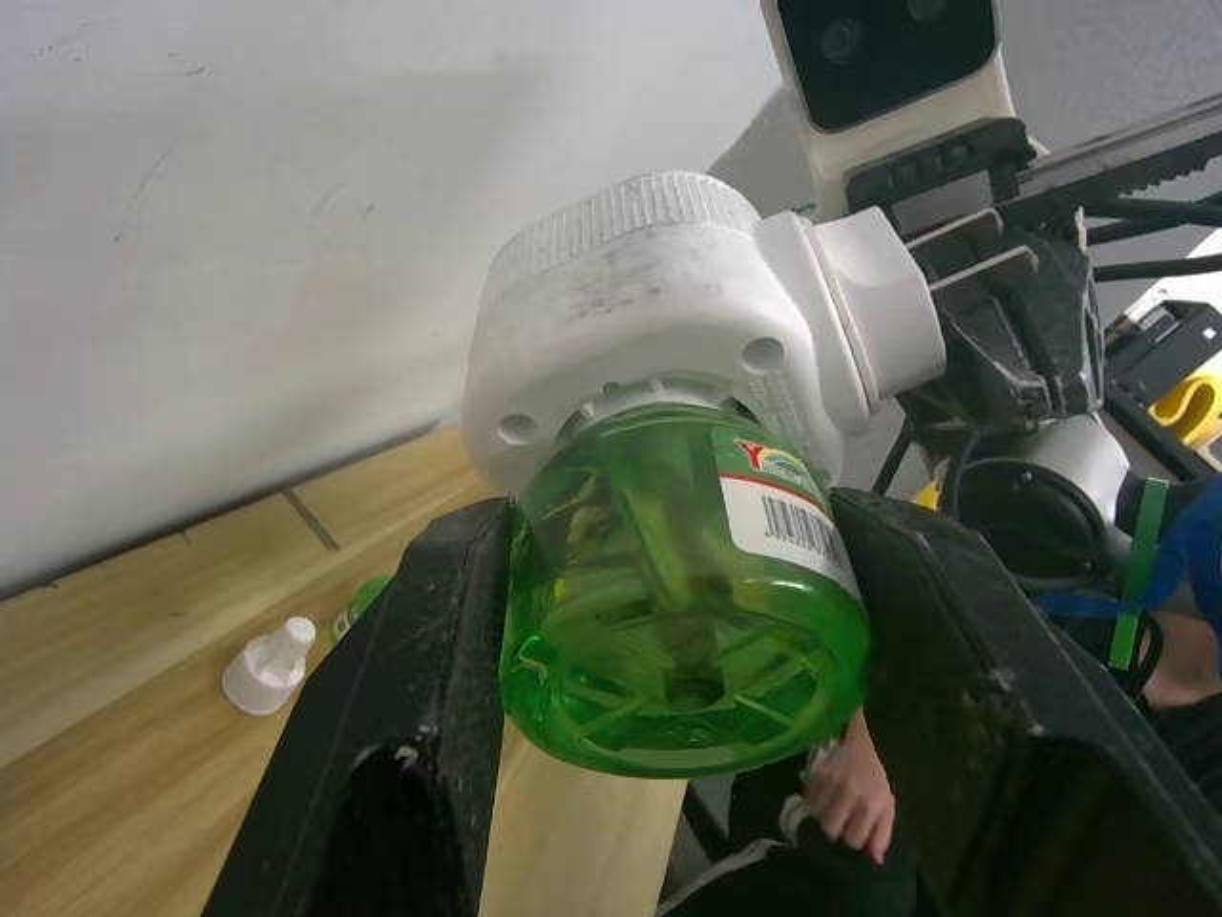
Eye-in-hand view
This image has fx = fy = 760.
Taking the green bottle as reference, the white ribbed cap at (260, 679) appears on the left side in the photo.
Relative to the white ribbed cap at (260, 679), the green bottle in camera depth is closer.
